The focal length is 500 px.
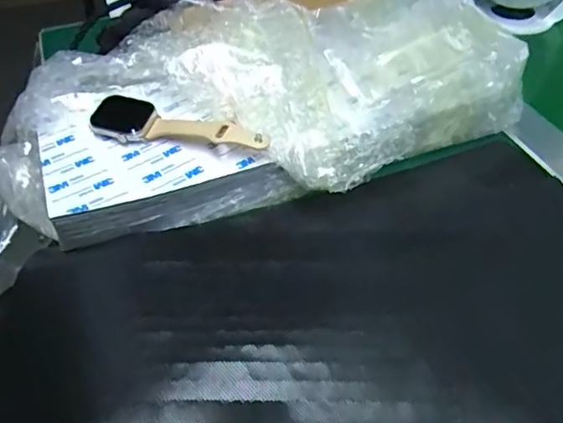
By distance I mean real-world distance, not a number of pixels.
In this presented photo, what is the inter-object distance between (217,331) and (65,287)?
10.5cm

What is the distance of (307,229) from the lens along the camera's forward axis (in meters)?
0.360

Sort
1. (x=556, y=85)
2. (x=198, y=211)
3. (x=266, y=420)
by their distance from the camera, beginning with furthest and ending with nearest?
(x=556, y=85)
(x=198, y=211)
(x=266, y=420)

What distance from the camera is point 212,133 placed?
339mm

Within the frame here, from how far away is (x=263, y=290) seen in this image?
359mm

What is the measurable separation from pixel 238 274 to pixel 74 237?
112mm

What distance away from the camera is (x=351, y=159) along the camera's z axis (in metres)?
0.327

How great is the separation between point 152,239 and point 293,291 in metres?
0.106

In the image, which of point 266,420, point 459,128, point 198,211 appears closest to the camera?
point 266,420

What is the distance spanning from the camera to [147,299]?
0.344 meters

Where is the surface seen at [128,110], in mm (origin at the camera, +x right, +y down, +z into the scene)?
(-109, -72, 355)

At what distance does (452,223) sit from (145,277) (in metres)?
0.218

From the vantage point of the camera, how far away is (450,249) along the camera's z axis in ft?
1.138

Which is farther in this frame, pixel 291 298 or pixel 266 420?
pixel 291 298

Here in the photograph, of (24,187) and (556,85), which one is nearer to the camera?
(24,187)

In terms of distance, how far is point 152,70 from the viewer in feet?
1.230

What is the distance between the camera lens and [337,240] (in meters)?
0.360

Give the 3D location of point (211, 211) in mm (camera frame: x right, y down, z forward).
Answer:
(-48, 0, 343)

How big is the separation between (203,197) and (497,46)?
234 mm

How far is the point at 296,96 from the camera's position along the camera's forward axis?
33.4 cm

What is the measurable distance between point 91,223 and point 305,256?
0.481 ft

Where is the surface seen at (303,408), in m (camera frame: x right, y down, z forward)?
(0.011, 0.100, 0.255)
